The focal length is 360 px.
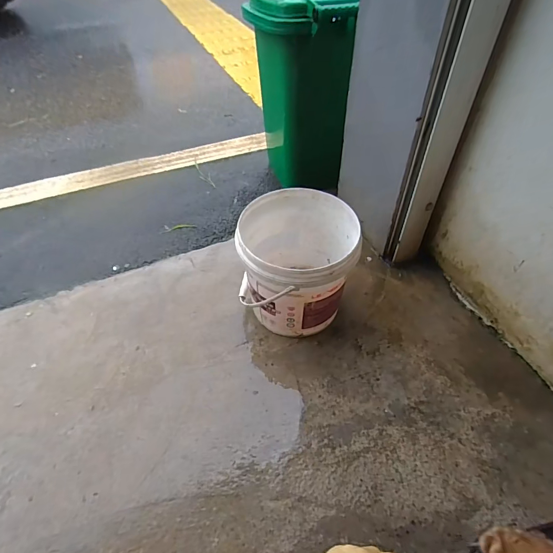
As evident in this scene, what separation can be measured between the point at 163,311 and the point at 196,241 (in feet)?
0.947

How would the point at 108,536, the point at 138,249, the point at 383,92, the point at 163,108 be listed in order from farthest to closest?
the point at 163,108, the point at 138,249, the point at 383,92, the point at 108,536

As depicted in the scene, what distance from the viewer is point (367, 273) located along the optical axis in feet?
3.412

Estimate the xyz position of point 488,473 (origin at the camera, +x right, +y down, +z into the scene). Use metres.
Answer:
(0.409, 0.381, 0.690)

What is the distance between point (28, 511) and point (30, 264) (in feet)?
2.414

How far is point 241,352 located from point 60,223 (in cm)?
89.0

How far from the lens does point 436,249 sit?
1018 millimetres

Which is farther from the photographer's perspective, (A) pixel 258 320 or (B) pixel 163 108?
(B) pixel 163 108

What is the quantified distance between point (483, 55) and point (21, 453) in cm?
120.1

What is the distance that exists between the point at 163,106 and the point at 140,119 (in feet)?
0.613

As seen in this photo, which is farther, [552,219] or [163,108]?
[163,108]

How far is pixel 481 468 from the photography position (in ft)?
2.295

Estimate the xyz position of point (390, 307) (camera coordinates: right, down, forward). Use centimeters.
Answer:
(30.8, 8.4, 96.3)

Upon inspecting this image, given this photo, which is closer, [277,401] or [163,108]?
[277,401]

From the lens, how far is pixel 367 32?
824 mm

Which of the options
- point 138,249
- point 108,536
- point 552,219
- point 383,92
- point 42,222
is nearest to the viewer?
point 108,536

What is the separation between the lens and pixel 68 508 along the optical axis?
0.664 metres

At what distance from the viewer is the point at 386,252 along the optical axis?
3.477 ft

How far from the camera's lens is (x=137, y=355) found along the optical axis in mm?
876

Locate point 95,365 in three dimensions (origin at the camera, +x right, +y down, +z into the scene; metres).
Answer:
(-0.435, 0.213, 0.859)

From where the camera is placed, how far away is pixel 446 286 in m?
1.008

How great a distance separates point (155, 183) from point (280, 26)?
73.8 cm

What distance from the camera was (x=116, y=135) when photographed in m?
1.825
